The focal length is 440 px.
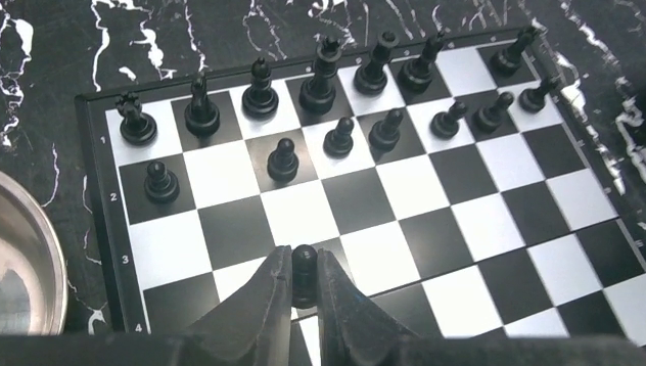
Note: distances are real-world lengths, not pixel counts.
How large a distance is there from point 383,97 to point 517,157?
84 mm

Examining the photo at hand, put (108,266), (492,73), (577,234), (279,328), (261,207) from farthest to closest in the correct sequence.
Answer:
(492,73)
(577,234)
(261,207)
(108,266)
(279,328)

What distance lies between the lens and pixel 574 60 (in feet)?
1.058

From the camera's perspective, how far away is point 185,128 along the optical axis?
22.9cm

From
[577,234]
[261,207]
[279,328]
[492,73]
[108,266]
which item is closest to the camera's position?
[279,328]

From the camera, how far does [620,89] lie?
0.318 m

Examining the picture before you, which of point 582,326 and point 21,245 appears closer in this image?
point 21,245

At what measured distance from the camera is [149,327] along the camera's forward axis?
7.35 inches

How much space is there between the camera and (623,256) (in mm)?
243

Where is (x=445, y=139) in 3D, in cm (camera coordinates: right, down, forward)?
(6.9, -2.4, 25.4)

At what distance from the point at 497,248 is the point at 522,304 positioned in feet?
0.097

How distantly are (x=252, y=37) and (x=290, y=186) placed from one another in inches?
4.44

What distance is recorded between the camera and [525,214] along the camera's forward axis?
0.242m

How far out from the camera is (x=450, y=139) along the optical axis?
254 millimetres

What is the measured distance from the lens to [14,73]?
244mm

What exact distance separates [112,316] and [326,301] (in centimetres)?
13.2

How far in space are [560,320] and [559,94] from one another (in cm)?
14.3

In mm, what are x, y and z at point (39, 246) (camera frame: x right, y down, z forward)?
(-122, 28, 185)

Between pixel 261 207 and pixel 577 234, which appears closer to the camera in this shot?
pixel 261 207

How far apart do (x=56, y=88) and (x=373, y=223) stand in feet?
0.623

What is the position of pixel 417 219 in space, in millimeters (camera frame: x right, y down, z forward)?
(49, 19, 230)

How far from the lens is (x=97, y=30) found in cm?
26.5

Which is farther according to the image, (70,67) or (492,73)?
(492,73)
